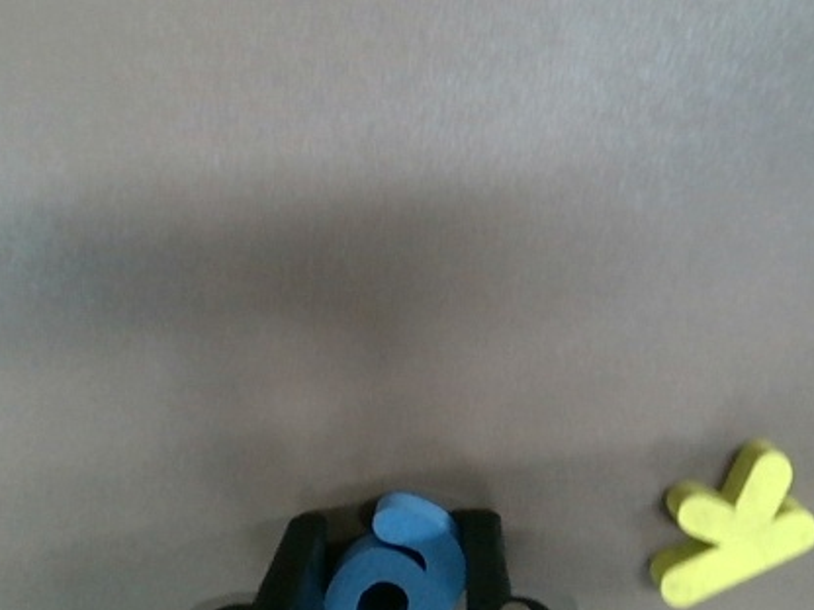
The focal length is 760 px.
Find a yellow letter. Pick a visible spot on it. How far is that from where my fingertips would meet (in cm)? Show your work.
Where the fingertips would meet: at (392, 558), depth ≈ 16.4 cm
Yellow letter: at (736, 524), depth ≈ 14.8 cm
Ahead = object depth - fingertip depth = 14.8 - 16.4 = -1.6 cm
Right of the fingertips ≈ 6.9 cm
Down from the fingertips ≈ -1.2 cm
Straight-line distance = √(ahead² + right² + down²) = √((-1.6)² + 6.9² + (-1.2)²) = 7.2 cm
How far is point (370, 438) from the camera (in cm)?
15.3
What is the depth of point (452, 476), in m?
0.154
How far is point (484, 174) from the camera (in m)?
0.145
